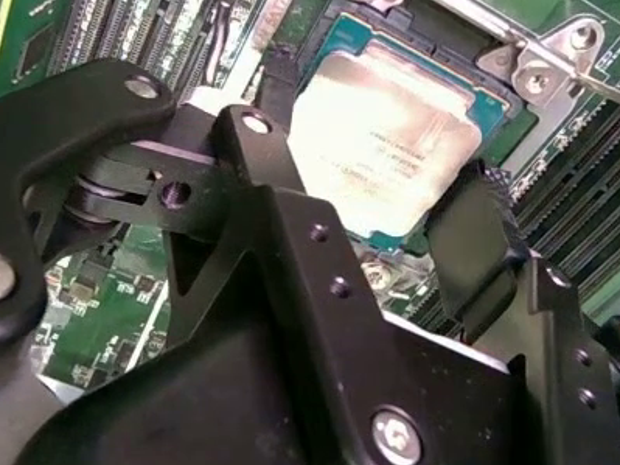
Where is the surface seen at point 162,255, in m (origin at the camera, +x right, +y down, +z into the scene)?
(-0.044, 0.007, 0.186)

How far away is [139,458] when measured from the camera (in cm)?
5.8

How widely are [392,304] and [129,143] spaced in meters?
0.111

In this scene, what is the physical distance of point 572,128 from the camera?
0.148 metres

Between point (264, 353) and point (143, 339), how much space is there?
14.7 cm

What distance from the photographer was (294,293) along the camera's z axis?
7.5cm

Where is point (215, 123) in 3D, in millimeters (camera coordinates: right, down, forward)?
(-17, -20, 114)

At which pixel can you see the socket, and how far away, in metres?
[429,6], 0.132 metres

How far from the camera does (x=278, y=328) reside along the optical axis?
7.6cm

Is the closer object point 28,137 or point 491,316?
point 28,137

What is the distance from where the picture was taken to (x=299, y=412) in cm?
6.8

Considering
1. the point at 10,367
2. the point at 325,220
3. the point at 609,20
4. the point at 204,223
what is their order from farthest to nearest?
the point at 609,20 → the point at 204,223 → the point at 325,220 → the point at 10,367

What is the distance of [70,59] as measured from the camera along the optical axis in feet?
0.470

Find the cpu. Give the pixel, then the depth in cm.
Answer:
(384, 140), 14.5 cm

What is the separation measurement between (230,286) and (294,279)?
0.018 metres

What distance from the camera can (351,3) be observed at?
0.129 meters

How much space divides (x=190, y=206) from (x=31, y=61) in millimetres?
54

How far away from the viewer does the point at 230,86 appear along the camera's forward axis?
0.146 meters

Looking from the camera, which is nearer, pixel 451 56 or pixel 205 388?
pixel 205 388
